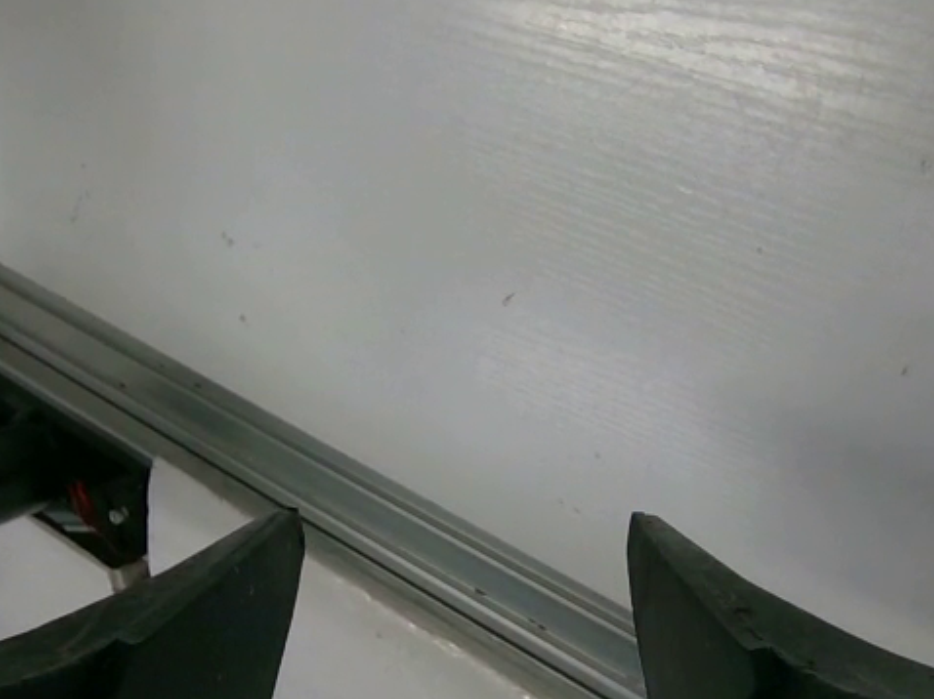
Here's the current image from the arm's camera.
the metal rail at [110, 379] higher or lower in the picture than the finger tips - higher
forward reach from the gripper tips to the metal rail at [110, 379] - 25.8 cm
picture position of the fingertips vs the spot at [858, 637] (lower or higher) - higher
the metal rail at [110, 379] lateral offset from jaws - left: 24.0 cm
